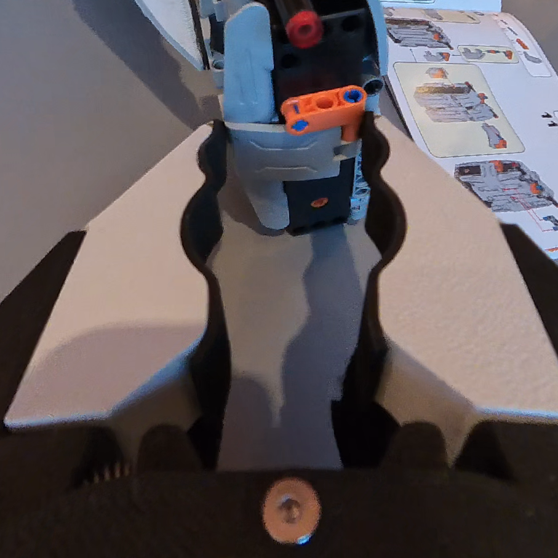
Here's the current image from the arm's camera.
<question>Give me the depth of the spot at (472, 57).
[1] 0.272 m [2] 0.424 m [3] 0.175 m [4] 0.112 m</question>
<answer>[1] 0.272 m</answer>
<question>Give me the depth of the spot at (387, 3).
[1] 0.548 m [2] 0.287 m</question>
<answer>[2] 0.287 m</answer>
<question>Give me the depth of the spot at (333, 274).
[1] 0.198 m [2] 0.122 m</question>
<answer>[1] 0.198 m</answer>
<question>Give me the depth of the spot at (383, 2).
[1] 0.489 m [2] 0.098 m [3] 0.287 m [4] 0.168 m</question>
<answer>[3] 0.287 m</answer>
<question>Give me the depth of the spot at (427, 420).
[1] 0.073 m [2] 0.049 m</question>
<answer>[1] 0.073 m</answer>
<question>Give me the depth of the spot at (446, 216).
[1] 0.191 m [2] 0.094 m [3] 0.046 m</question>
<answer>[2] 0.094 m</answer>
